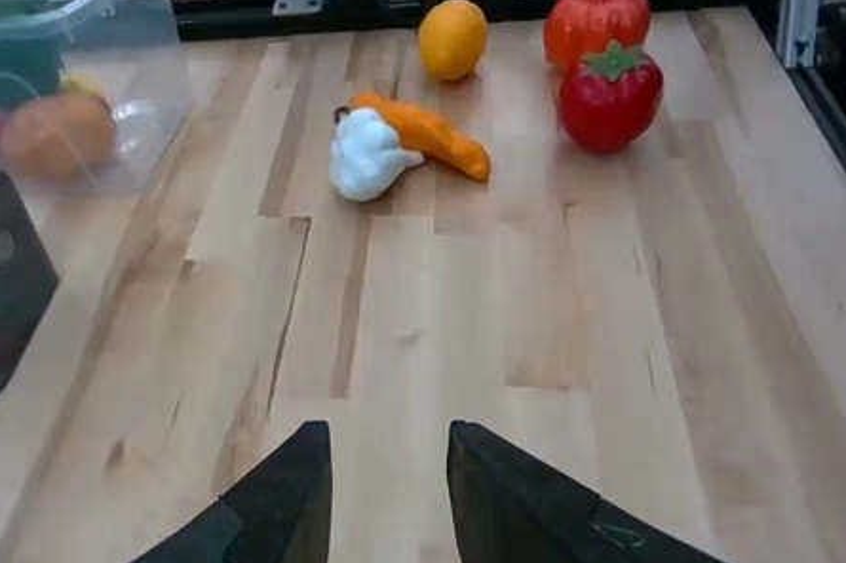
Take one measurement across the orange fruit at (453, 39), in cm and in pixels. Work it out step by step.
True size ≈ 5.6 cm
Opposite edges: (419, 39), (485, 39)
Size in pixels = 485 − 419 = 66 px
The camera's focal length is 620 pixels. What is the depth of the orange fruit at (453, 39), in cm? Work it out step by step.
Distance = focal length × true size ÷ size in pixels = 620 × 5.6 ÷ 66 = 52.6 cm
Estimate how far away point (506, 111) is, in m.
0.50
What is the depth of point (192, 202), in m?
0.48
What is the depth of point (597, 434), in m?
0.32
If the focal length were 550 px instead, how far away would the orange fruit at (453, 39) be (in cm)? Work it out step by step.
Distance = focal length × true size ÷ size in pixels = 550 × 5.6 ÷ 66 = 46.7 cm
